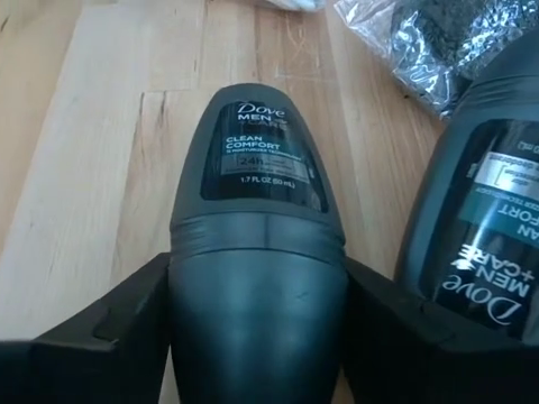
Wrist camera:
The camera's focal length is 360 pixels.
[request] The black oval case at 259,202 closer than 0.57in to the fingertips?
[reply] No
